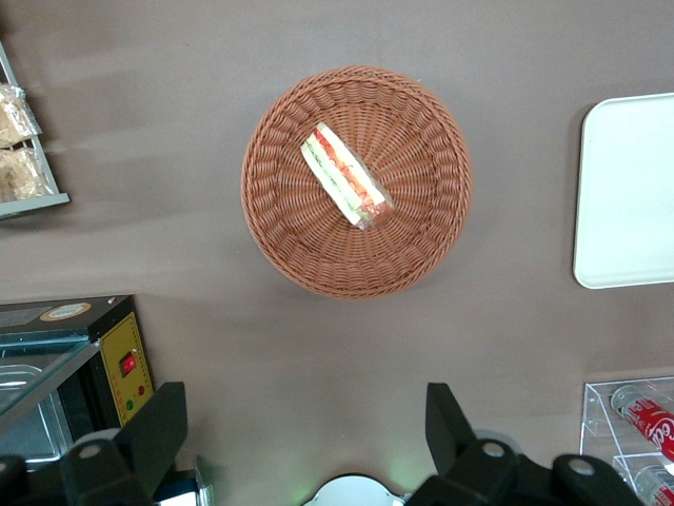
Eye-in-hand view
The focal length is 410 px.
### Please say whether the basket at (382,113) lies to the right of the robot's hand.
yes

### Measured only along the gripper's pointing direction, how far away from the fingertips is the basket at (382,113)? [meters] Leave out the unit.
0.405

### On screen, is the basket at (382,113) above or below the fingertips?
above

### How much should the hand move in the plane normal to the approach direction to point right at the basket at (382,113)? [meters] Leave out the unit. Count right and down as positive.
0.071, -0.178

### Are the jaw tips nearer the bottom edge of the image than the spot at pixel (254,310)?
yes

